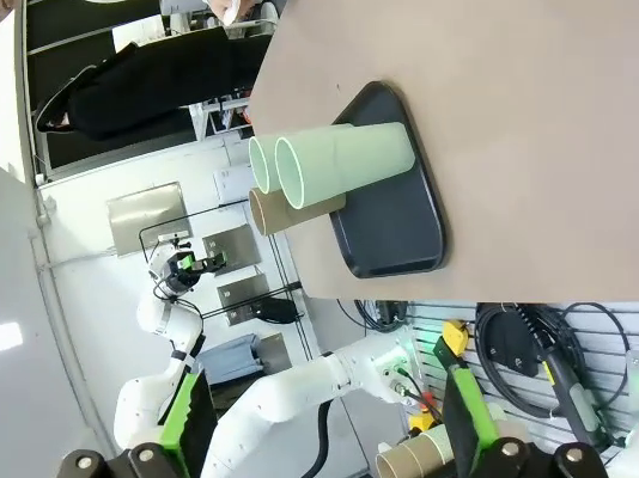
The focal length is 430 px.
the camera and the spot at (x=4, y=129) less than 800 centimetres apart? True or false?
True.
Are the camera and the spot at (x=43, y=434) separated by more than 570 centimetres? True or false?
False.
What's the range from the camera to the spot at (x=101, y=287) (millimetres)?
3745 millimetres.
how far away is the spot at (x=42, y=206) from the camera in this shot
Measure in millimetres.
3648 millimetres.
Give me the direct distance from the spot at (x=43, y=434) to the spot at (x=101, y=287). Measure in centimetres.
165 centimetres.
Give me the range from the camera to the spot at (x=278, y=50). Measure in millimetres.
869 millimetres.
